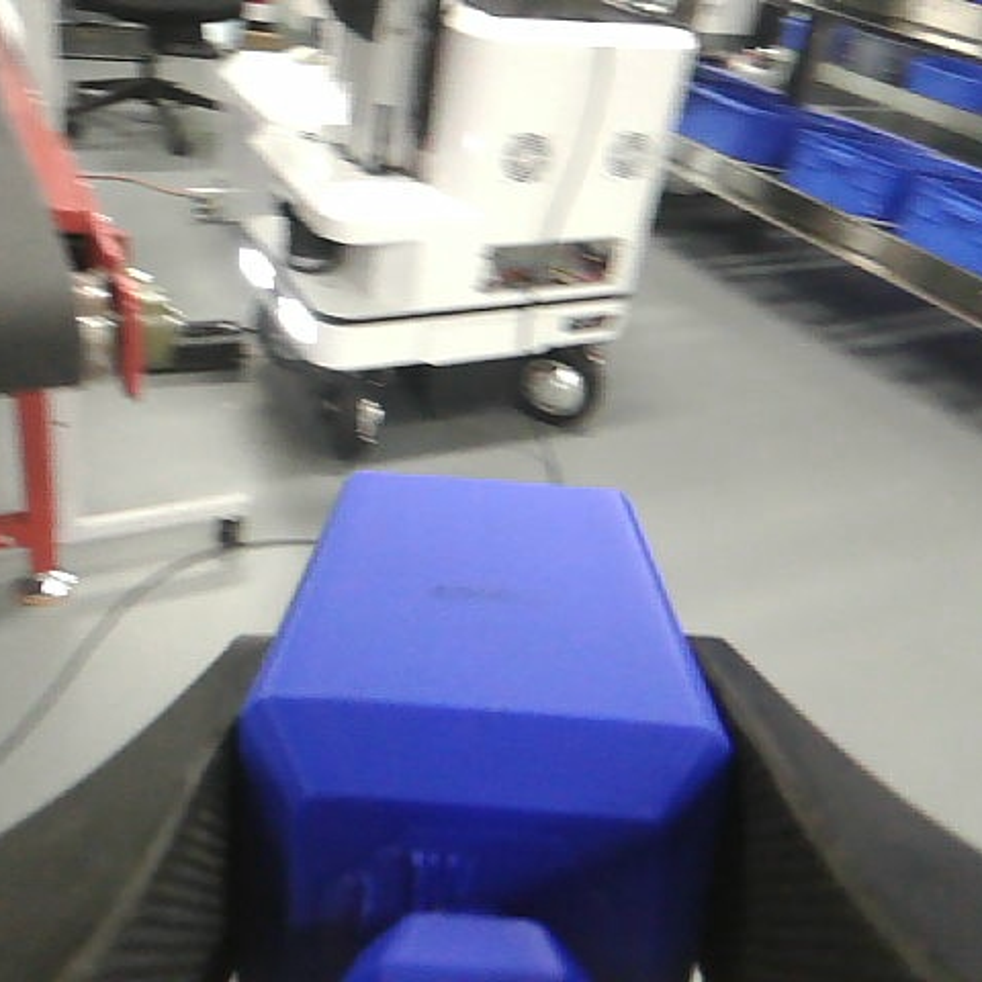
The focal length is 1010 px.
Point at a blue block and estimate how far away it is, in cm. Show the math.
Location: (481, 717)
Opposite edges: (238, 726), (725, 726)
Apparent size = 725 - 238 = 487 px
Physical size: about 4.5 cm
Distance from the camera = focal length * physical size / apparent size = 1010 * 4.5 / 487 = 9.3 cm
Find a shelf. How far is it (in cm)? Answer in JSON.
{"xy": [974, 307], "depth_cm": 236.0}
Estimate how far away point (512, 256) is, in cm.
188.8
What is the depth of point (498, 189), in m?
1.789
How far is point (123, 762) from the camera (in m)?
0.090
